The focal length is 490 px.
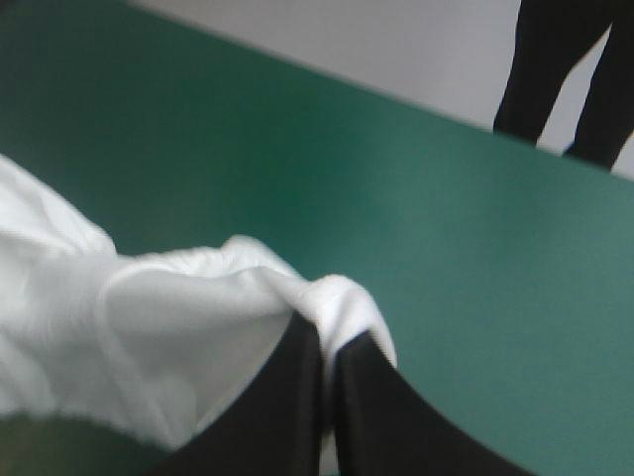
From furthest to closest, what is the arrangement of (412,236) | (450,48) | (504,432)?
(450,48) → (412,236) → (504,432)

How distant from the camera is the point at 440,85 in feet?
6.24

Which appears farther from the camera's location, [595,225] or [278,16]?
[278,16]

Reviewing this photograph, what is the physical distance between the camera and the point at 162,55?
0.80 m

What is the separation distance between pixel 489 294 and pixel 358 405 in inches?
21.19

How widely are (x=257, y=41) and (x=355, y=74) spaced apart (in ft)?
1.44

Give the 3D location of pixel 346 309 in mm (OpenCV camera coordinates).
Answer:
(7, 22, 115)

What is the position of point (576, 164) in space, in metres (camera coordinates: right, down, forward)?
(0.361, -0.071, 0.686)

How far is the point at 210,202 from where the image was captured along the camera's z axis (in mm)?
633

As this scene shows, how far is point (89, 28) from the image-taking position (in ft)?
2.72

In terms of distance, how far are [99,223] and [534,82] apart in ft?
4.04

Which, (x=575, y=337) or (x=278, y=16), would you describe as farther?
(x=278, y=16)

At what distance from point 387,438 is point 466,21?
230.2 cm

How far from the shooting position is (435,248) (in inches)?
23.87

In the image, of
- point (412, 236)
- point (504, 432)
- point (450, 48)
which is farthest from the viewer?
point (450, 48)

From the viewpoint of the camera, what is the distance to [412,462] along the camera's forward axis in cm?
6.1

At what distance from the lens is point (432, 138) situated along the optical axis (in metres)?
0.70

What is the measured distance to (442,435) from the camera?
0.07 metres

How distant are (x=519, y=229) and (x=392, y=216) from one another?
0.16 metres

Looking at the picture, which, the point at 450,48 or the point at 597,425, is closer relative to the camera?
the point at 597,425

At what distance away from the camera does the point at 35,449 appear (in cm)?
46.3

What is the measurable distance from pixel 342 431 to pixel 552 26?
4.580 ft

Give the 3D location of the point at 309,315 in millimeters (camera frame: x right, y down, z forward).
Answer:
(-1, 23, 111)
